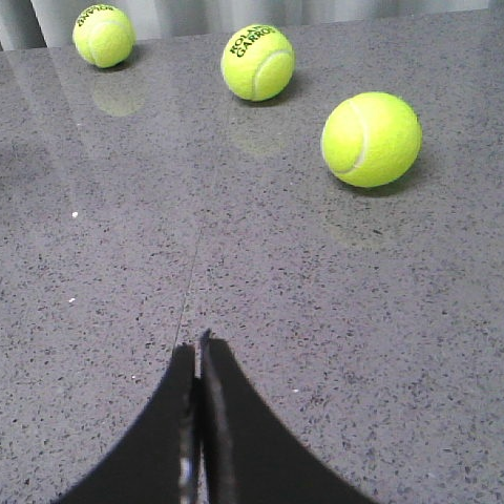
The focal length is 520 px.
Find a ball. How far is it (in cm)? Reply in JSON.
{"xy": [371, 137], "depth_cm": 34.8}
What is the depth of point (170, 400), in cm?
8.7
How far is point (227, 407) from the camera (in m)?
0.084
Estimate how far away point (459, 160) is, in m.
0.395
